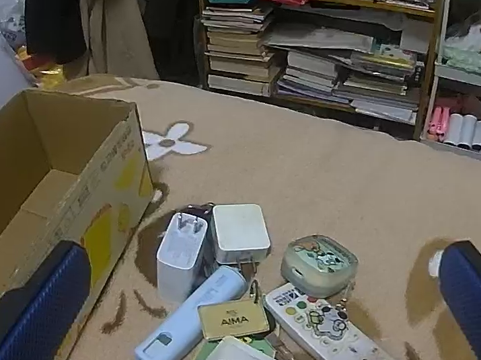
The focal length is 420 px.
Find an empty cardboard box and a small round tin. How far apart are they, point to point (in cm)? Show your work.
Empty cardboard box: pixel (105, 189), depth ≈ 30.9 cm
Small round tin: pixel (319, 262), depth ≈ 30.9 cm
Gap in the image plane ≈ 17.7 cm
Depth gap = 30.9 − 30.9 = 0.0 cm
Distance = √(gap in the image plane² + depth gap²) = √(17.7² + 0.0²) = 17.7 cm
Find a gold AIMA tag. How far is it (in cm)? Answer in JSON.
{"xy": [233, 322], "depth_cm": 28.1}
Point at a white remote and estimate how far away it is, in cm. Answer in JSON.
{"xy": [344, 340], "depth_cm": 26.9}
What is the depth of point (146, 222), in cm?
38.5
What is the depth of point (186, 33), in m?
1.284
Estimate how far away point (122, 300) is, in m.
0.312
